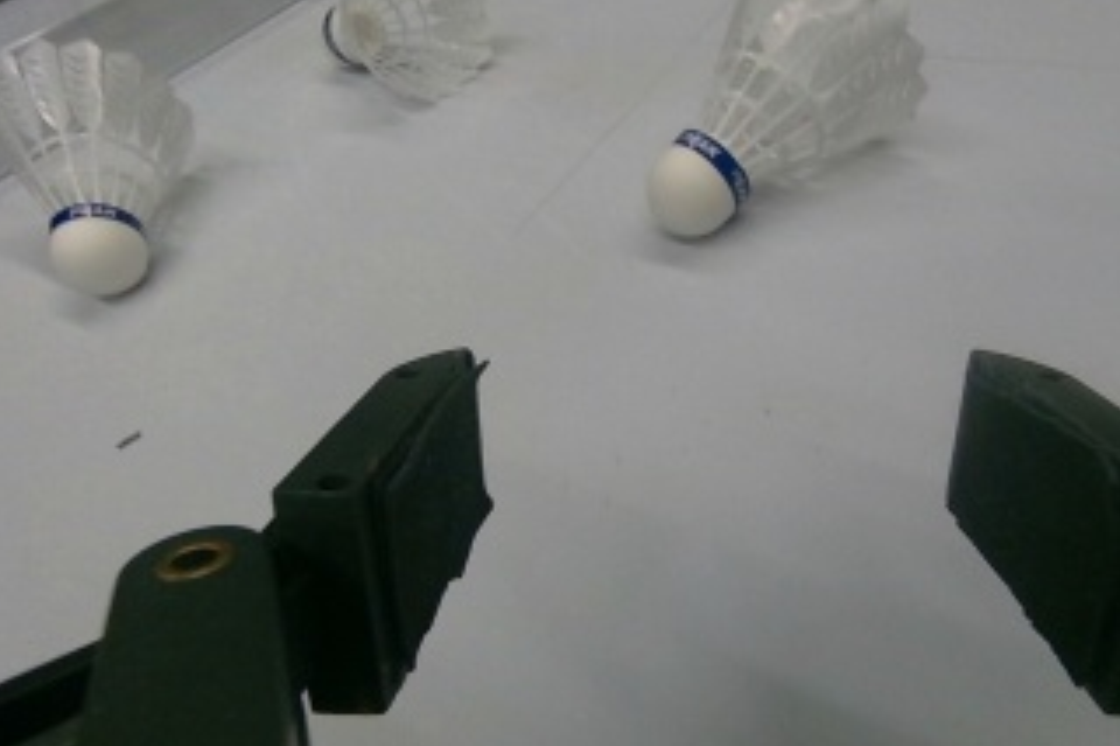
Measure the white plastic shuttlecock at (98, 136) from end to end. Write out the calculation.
True span ≈ 7.0 cm
Opposite edges: (61, 52), (149, 250)
Span in pixels = √((149 - 61)² + (250 - 52)²) = 217 px
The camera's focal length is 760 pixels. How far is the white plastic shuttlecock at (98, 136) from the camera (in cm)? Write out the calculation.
Depth = focal length · true span / span in pixels = 760 · 7.0 / 217 = 24.5 cm
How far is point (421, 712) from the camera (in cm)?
13.8
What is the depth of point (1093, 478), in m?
0.073
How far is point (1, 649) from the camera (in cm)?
16.0
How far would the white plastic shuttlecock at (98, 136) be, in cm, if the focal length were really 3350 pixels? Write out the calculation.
Depth = focal length · true span / span in pixels = 3350 · 7.0 / 217 = 108.1 cm
